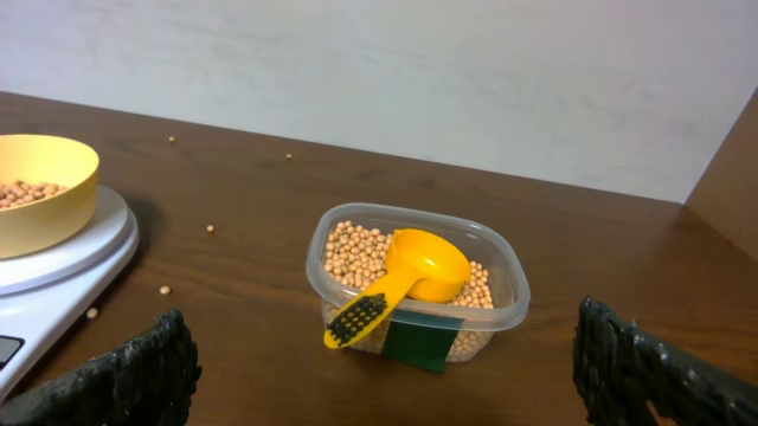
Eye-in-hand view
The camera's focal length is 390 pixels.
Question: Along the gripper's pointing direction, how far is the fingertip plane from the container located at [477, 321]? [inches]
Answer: 4.7 in more.

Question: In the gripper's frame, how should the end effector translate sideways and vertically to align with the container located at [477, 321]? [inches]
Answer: The in-plane displacement from the gripper axis to the container located at [477, 321] amounts to 2.5 in right and 3.6 in down.

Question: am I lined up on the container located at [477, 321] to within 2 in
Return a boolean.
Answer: false

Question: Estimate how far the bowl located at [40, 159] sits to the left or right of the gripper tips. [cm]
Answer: For the bowl located at [40, 159]: 27.4 cm left.

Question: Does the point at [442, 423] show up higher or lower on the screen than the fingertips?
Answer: The point at [442, 423] is lower in the frame.

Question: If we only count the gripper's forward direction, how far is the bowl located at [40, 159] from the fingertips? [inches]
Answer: Still 8.9 in.

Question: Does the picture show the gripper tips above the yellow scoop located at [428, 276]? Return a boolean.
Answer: False.

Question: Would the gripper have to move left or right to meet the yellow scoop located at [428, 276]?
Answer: Right, that's it.

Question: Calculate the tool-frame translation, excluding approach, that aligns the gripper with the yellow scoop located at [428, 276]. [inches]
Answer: Move the gripper 1.4 in right and 3.1 in down.

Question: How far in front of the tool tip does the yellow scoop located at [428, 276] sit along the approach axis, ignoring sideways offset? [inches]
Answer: Approx. 5.9 in.

